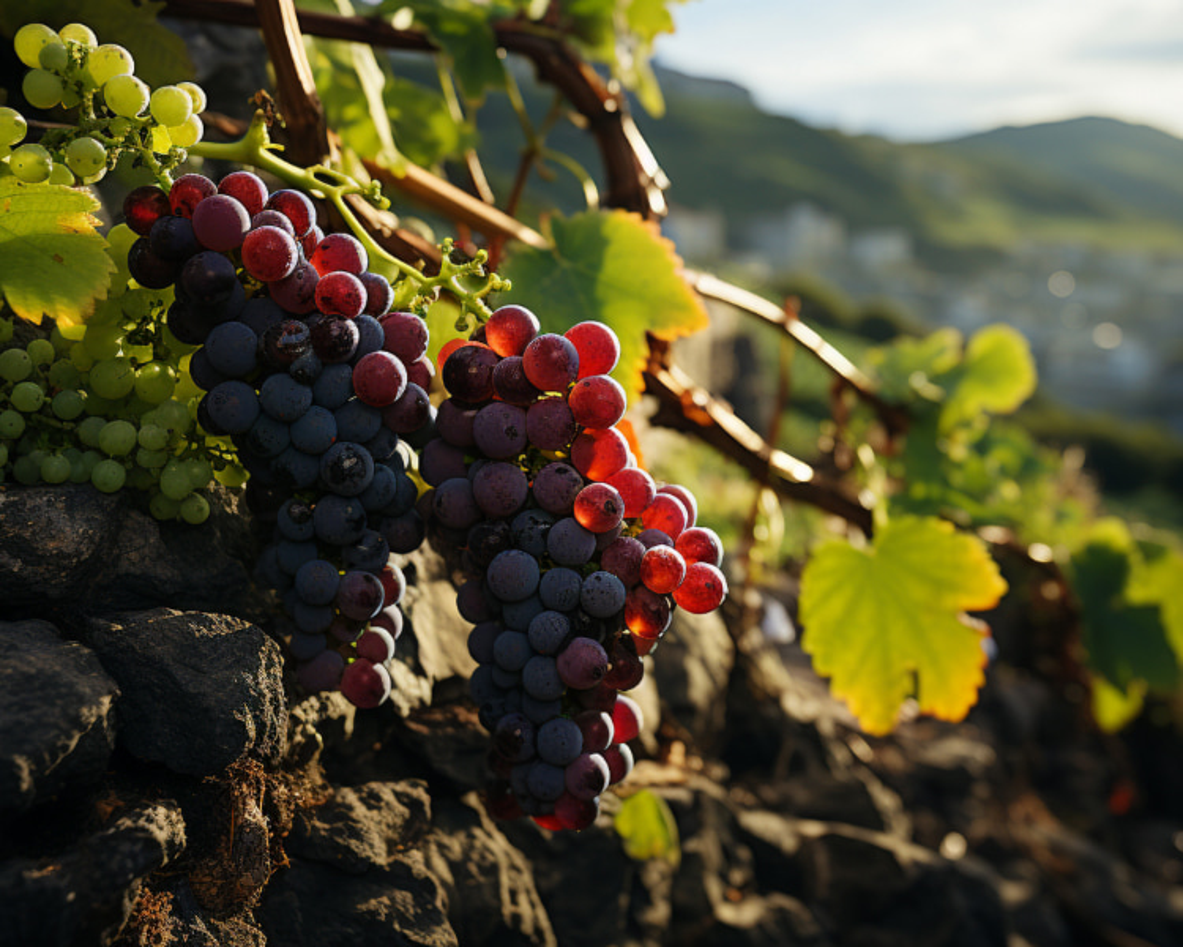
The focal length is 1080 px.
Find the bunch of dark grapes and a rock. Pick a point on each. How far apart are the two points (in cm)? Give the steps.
Bunch of dark grapes: at (300, 403), depth ≈ 29.6 cm
Rock: at (193, 687), depth ≈ 30.8 cm
Offset in the image plane ≈ 8.7 cm
Depth offset = 30.8 − 29.6 = 1.2 cm
Distance = √(offset in the image plane² + depth offset²) = √(8.7² + 1.2²) = 8.8 cm
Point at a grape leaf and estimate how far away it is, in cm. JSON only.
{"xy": [901, 619], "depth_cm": 51.9}
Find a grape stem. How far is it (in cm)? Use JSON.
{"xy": [338, 194], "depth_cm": 33.1}
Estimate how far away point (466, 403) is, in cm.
31.3
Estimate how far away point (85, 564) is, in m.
0.32
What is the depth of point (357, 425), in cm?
30.2
